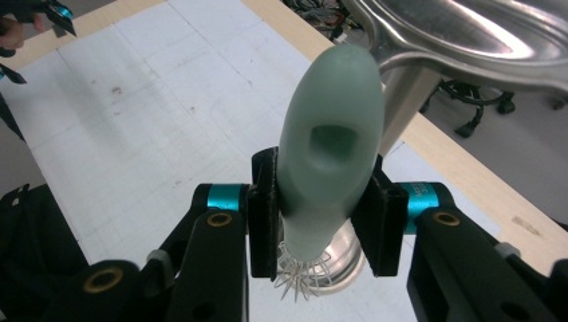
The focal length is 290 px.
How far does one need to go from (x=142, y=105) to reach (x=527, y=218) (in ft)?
2.26

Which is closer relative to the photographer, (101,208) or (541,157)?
(101,208)

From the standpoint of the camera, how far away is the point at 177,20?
2.093 feet

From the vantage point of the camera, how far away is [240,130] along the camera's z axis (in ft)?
1.69

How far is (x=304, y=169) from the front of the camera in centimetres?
8.2

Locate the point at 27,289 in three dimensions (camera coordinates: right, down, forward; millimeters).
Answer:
(-406, 204, 459)

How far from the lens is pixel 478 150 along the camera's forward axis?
127.5cm

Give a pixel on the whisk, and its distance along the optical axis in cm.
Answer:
(328, 167), 8.1 cm

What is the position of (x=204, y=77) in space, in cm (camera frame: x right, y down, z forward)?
(-15.5, -16.2, 56.8)

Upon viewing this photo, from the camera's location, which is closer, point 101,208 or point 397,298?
point 397,298

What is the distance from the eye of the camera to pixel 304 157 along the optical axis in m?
0.08

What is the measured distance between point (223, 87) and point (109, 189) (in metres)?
0.26

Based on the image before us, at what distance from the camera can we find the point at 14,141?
4.034ft

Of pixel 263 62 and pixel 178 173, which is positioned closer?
pixel 178 173

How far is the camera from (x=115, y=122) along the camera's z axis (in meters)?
0.52

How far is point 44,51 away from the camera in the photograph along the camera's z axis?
1.958 feet

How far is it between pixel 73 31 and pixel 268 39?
347 mm

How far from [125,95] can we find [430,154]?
1.874ft
